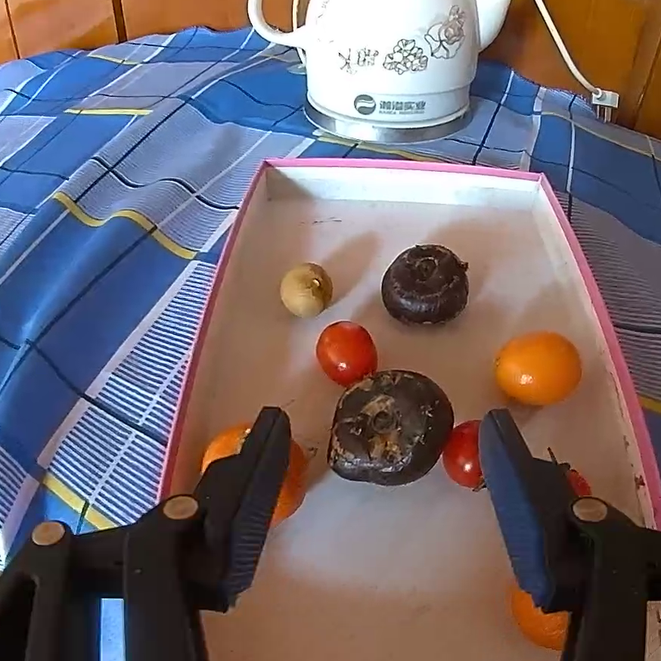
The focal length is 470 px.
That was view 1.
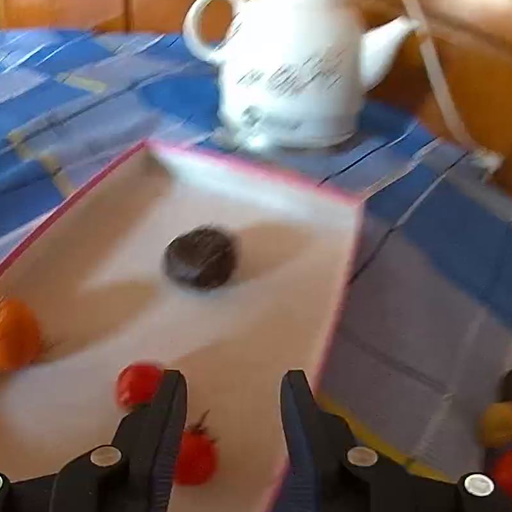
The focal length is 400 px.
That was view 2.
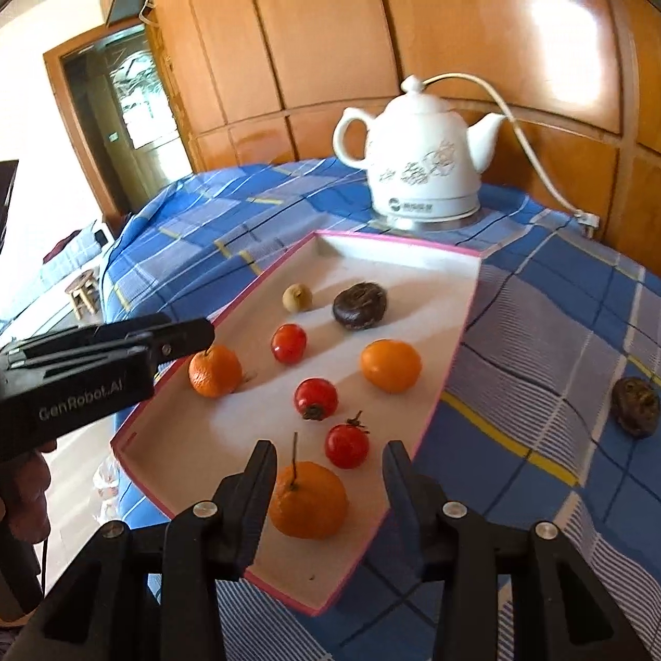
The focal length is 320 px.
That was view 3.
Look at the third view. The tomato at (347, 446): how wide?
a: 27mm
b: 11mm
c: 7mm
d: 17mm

a

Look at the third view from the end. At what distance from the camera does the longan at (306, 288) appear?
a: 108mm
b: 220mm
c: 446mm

b

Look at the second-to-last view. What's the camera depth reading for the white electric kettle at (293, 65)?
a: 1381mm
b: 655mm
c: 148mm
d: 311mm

d

